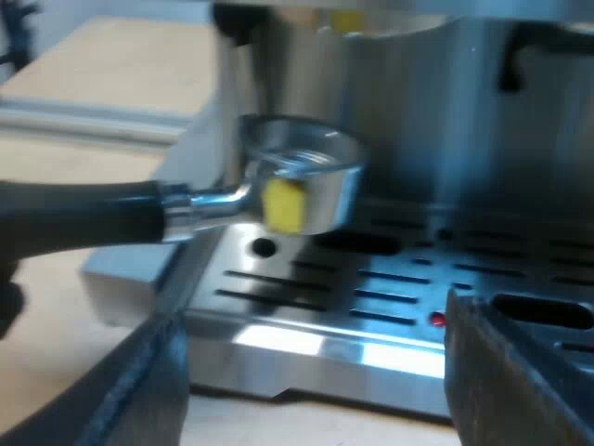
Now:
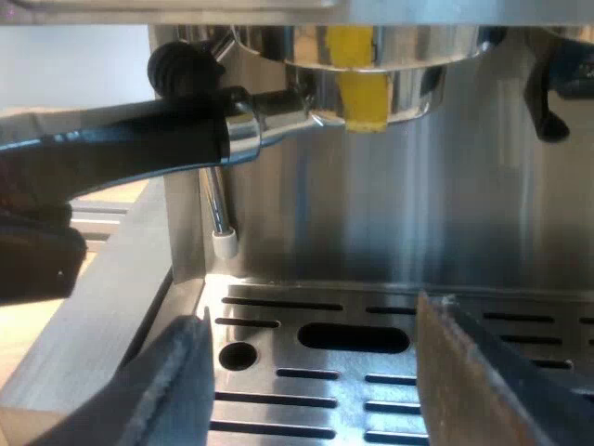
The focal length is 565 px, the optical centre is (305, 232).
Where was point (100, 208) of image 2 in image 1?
[167, 119]
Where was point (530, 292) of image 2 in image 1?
[514, 217]
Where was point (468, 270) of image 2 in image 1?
[461, 195]
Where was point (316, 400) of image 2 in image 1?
[315, 284]
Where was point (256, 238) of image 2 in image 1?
hidden
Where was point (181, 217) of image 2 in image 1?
[226, 134]
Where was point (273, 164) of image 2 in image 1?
[300, 95]
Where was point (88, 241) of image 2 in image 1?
[156, 147]
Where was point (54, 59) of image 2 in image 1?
out of view
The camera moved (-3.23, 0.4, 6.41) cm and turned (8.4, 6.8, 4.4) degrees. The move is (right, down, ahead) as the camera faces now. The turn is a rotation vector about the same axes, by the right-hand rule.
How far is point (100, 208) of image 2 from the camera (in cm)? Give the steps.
Match in image 1: (167, 119)
Lens distortion: small
With the camera's turn undone = (167, 119) rotated by (-8.4, -6.8, -4.4) degrees = (91, 214)
Shift in x = 91 − 100 = -9 px, too small to triangulate
Depth by eye ≈ 45.9 cm
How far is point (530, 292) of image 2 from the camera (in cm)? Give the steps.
Match in image 1: (514, 217)
Lens distortion: small
With the camera's turn undone = (514, 217) rotated by (-8.4, -6.8, -4.4) degrees = (443, 286)
Shift in x = 443 − 530 = -87 px
Pixels from centre = 443 − 305 = 138 px
Depth = (focal length × move right − pixels from centre × move ahead) / shift = (565 × (-3.23) − 138 × 6.41) / (-87) = (-1824.95 − 884.58) / (-87) = -2709.53 / (-87) = 31.1 cm
